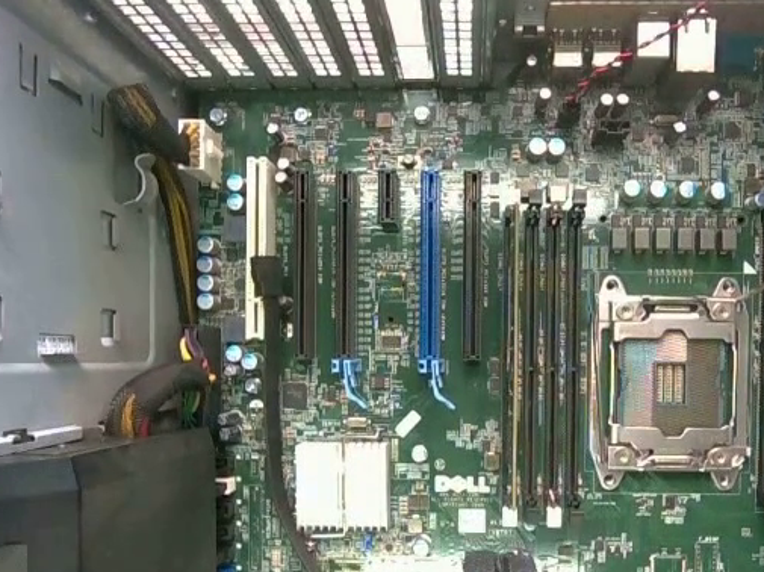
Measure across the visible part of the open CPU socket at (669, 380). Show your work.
True span ~ 8.3 cm
Edge pixels: (669, 297), (669, 471)
Span in pixels = 471 - 297 = 174 px
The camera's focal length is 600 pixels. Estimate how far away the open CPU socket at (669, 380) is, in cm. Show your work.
Distance from the camera = focal length * true span / span in pixels = 600 * 8.3 / 174 = 28.6 cm
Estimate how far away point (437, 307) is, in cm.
28.5
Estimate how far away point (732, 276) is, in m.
0.29
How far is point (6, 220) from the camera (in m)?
0.18
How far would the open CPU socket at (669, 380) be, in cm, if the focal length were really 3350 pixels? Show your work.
Distance from the camera = focal length * true span / span in pixels = 3350 * 8.3 / 174 = 159.8 cm
